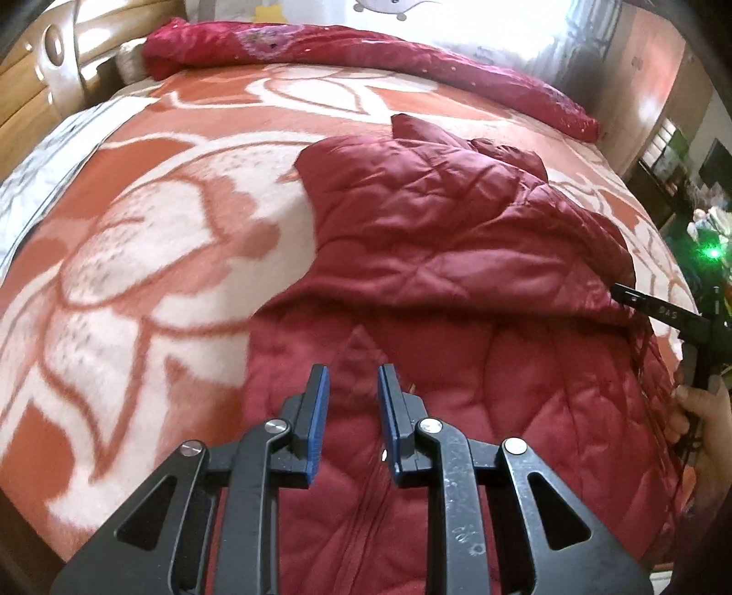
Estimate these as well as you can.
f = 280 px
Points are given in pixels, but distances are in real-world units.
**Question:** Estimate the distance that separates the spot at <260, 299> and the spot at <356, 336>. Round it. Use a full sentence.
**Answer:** The vector from the spot at <260, 299> to the spot at <356, 336> has a length of 10 cm.

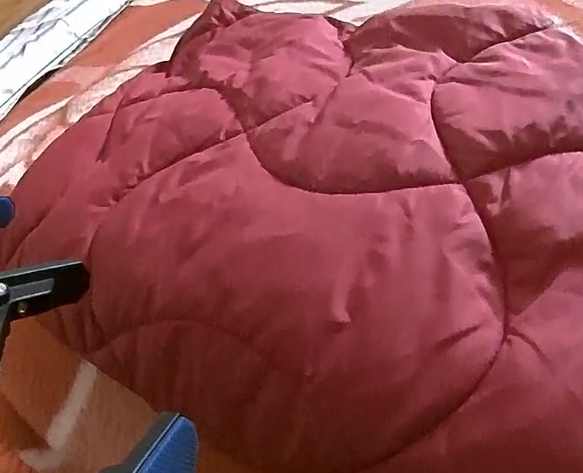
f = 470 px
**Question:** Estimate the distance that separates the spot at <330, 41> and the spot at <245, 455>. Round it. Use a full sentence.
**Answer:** The vector from the spot at <330, 41> to the spot at <245, 455> has a length of 28 cm.

